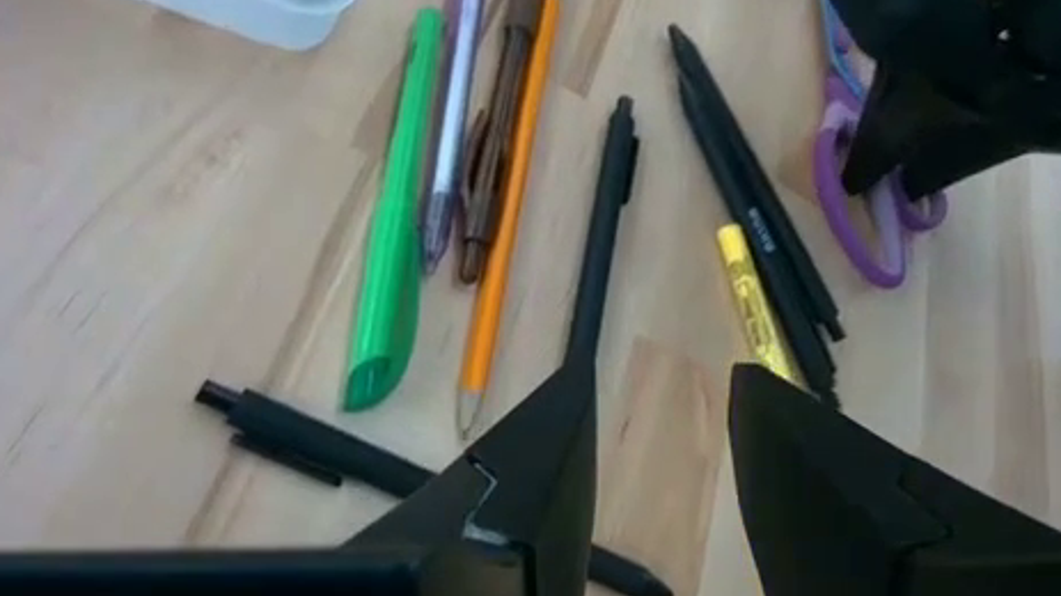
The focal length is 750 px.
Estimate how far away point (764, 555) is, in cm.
9.1
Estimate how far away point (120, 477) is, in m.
0.20
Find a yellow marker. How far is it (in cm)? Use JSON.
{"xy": [761, 335], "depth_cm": 30.3}
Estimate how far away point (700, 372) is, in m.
0.29
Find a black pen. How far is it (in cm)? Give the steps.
Position in the image: (732, 140)
Opposite edges: (671, 25), (836, 340)
Span in the image = √((836 - 671)² + (340 - 25)²) = 356 px
True span ≈ 15.8 cm
Depth = focal length × true span / span in the image = 750 × 15.8 / 356 = 33.3 cm
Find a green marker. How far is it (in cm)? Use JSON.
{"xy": [386, 333], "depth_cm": 23.3}
